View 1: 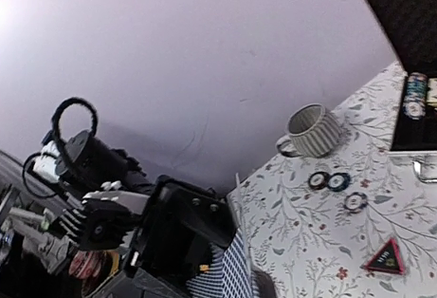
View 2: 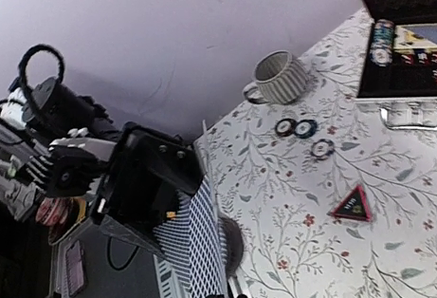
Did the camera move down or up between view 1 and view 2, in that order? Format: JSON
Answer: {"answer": "down"}
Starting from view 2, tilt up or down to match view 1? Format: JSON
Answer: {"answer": "up"}
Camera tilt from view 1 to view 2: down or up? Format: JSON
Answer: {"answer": "down"}
